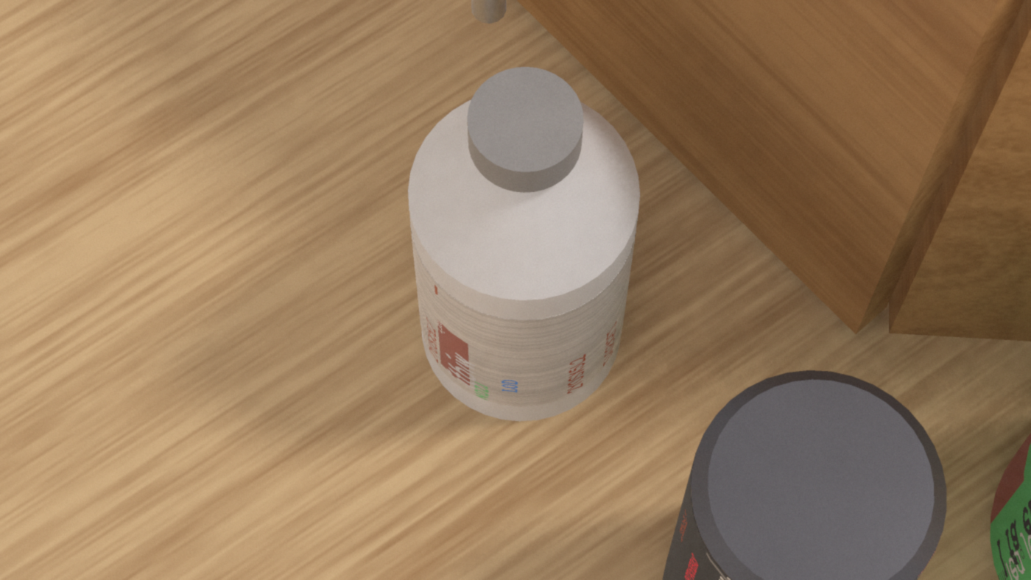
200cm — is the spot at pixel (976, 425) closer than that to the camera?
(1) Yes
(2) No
(1) Yes
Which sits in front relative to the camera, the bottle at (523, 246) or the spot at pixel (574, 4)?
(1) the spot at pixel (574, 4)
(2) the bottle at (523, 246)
(2) the bottle at (523, 246)
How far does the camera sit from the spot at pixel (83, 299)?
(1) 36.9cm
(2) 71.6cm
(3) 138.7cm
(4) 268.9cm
(2) 71.6cm
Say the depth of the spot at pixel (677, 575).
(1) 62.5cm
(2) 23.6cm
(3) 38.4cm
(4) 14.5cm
(1) 62.5cm
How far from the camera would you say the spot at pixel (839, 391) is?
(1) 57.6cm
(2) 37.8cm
(1) 57.6cm
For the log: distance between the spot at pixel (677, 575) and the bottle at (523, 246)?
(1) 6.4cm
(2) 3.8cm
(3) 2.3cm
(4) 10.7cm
(4) 10.7cm
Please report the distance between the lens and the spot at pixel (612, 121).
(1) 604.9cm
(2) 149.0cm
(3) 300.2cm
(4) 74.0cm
(4) 74.0cm
